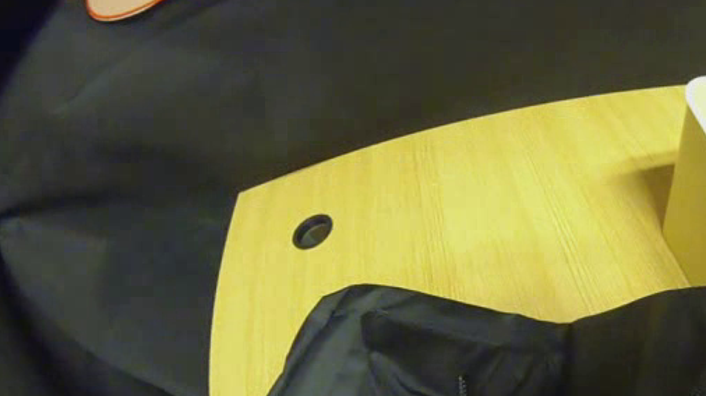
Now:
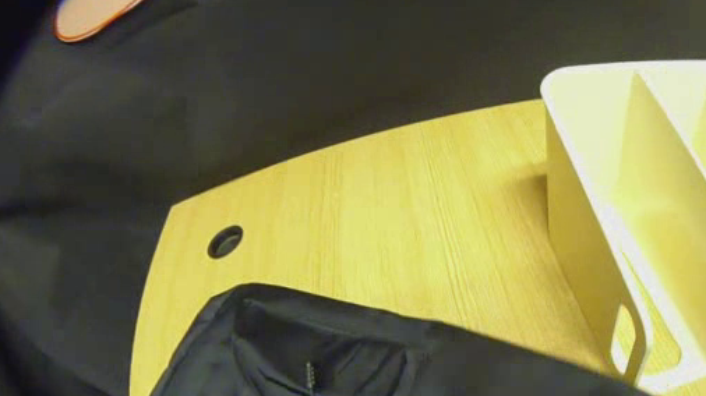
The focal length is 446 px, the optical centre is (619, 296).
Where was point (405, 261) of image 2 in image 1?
[522, 255]
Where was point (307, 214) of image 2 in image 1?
[404, 203]
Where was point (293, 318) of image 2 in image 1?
[426, 326]
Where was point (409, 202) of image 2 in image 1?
[517, 194]
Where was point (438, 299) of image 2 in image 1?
[563, 293]
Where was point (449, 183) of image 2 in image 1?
[556, 175]
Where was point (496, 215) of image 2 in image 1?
[606, 207]
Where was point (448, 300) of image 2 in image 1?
[573, 294]
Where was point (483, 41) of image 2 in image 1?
[586, 33]
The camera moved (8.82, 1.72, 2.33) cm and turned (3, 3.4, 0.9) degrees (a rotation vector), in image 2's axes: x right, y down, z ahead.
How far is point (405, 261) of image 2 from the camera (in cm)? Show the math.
In image 1: (522, 255)
Lens distortion: too large to triangulate
Estimated depth ≈ 40.1 cm
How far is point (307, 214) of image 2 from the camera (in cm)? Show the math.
In image 1: (404, 203)
Lens distortion: too large to triangulate
Estimated depth ≈ 41.0 cm
